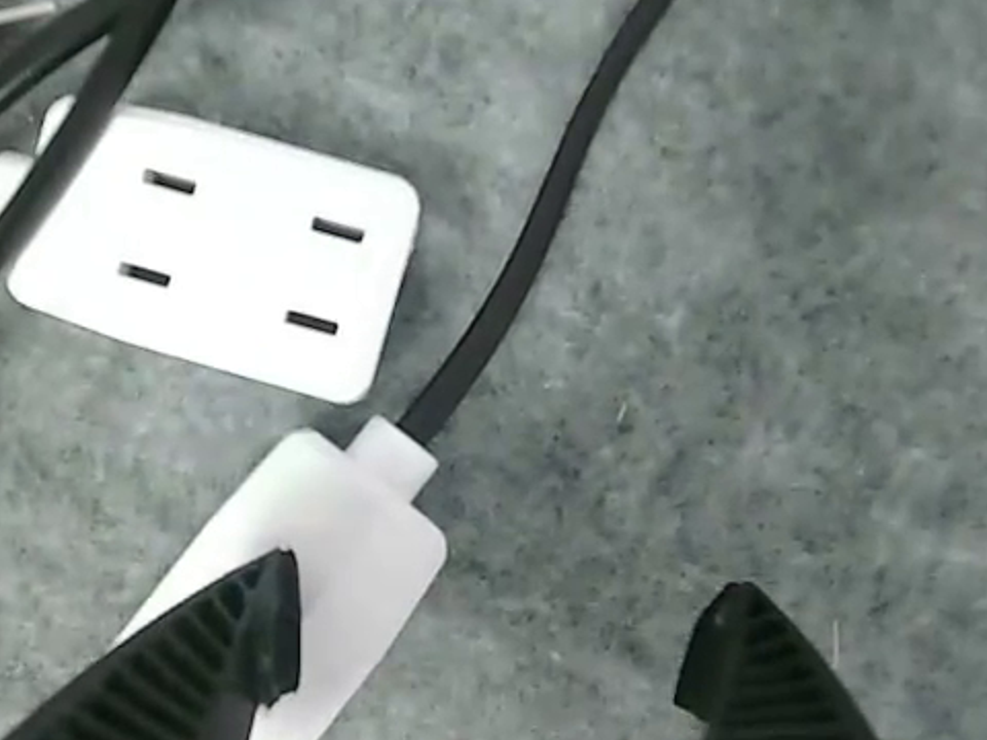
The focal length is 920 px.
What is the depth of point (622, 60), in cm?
13.6
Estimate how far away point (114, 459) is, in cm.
13.8
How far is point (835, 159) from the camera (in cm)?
14.0
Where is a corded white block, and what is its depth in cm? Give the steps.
Pixel: (229, 249)
Opposite edges: (61, 202), (395, 297)
Span in pixels = sqrt((395 - 61)**2 + (297 - 202)**2) = 347 px
True span ~ 4.3 cm
Distance = focal length * true span / span in pixels = 920 * 4.3 / 347 = 11.4 cm
